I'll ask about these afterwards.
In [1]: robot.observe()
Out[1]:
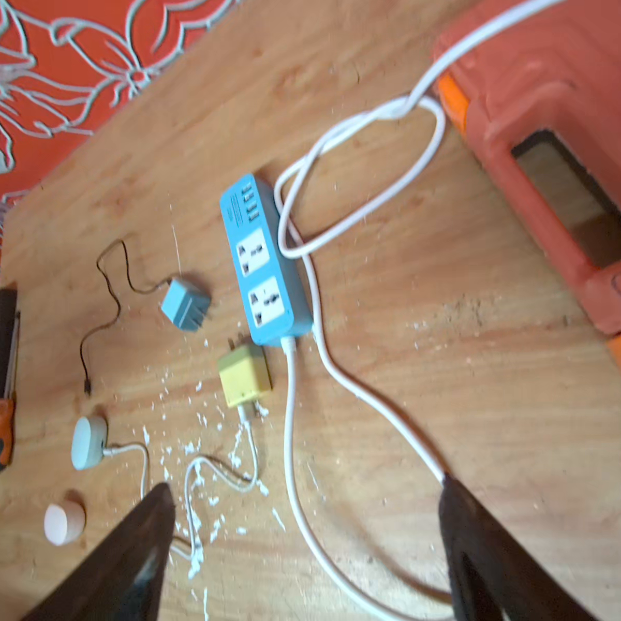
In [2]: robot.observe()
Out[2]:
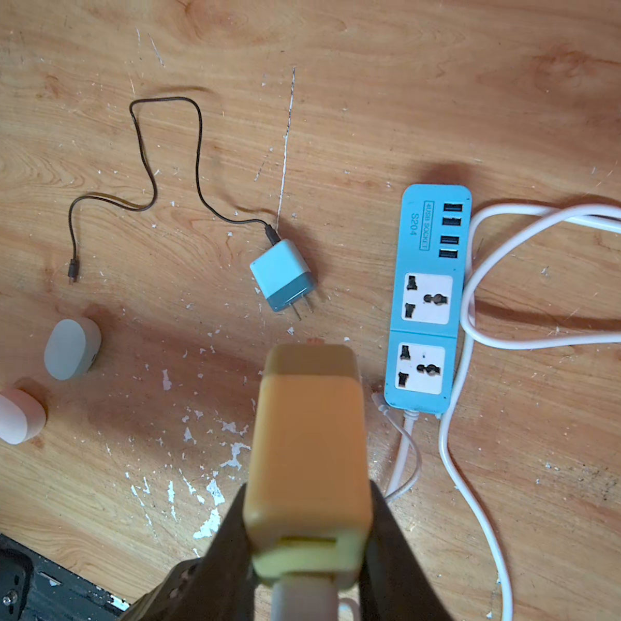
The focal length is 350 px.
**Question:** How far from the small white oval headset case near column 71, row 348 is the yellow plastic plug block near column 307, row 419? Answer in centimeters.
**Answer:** 34.9 centimeters

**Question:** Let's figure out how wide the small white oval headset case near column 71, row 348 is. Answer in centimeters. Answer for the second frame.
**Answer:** 4.7 centimeters

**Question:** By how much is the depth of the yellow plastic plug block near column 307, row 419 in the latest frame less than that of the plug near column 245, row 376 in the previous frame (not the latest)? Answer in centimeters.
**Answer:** 24.8 centimeters

